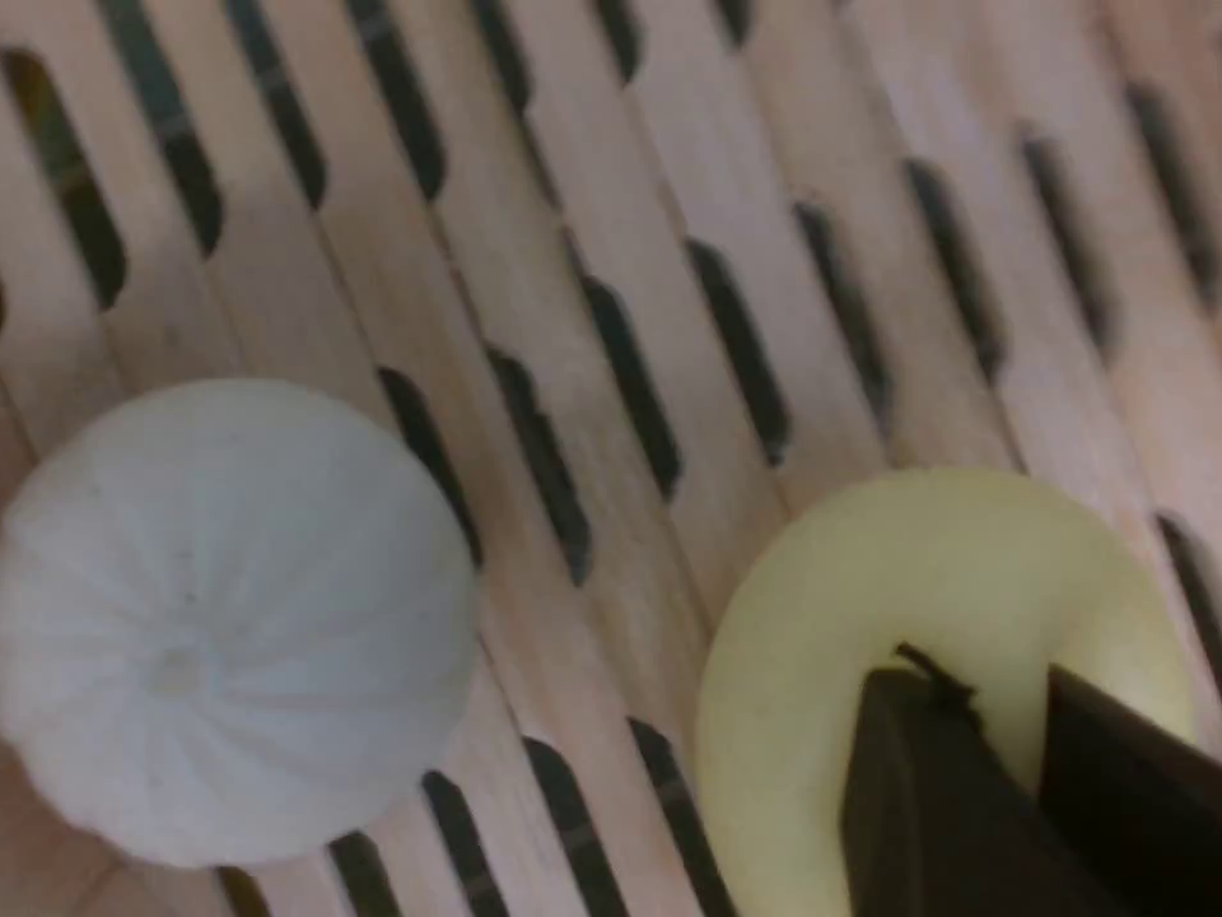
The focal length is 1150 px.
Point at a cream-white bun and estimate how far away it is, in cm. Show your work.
Position in the image: (224, 624)
Opposite edges: (199, 380), (257, 865)
Apparent size = √((257 − 199)² + (865 − 380)²) = 488 px
True size ≈ 5.0 cm
Distance = focal length × true size ÷ apparent size = 1150 × 5.0 ÷ 488 = 11.8 cm
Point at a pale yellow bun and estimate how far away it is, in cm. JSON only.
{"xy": [816, 624], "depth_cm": 11.2}
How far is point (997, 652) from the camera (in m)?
0.105
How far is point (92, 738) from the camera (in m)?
0.112
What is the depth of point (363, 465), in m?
0.118
